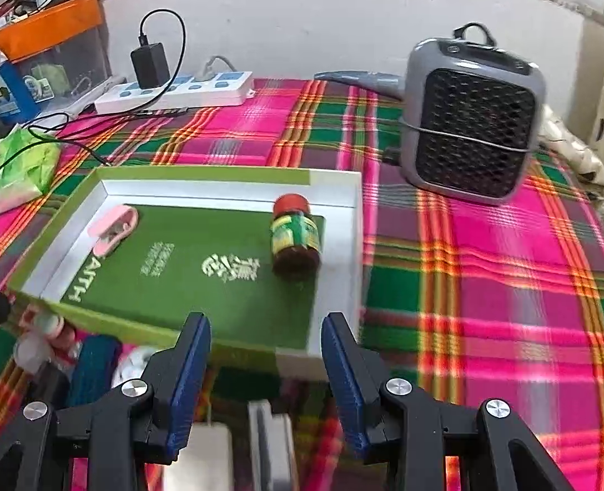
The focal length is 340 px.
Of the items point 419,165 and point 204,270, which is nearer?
point 204,270

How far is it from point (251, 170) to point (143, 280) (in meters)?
0.118

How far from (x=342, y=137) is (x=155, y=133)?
9.17 inches

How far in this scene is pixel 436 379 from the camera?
0.178 meters

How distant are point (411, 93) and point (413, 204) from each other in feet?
0.305

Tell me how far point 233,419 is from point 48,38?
686 millimetres

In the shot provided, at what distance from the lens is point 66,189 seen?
316 millimetres

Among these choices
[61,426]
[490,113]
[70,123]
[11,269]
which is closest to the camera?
[61,426]

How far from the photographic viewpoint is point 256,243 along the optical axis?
25.1cm

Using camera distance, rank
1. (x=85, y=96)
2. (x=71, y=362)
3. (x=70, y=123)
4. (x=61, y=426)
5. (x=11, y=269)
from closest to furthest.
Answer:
(x=61, y=426) → (x=71, y=362) → (x=11, y=269) → (x=70, y=123) → (x=85, y=96)

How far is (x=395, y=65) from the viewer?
1.847ft

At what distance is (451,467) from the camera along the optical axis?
5.58 inches

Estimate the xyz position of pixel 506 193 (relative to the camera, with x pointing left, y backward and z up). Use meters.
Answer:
(-0.176, -0.253, 0.042)

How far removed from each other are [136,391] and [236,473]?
0.110 metres

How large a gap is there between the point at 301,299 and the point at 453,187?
16.2cm

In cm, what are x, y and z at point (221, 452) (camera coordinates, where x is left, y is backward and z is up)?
(3.5, -13.7, -9.8)

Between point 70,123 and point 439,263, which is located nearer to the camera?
point 439,263

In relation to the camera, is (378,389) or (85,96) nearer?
(378,389)

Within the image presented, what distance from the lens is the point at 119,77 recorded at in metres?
0.638

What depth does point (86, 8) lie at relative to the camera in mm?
459

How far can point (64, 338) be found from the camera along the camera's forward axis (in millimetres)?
180

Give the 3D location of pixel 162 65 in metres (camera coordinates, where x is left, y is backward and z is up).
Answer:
(0.206, -0.436, 0.275)

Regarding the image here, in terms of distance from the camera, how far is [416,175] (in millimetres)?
276
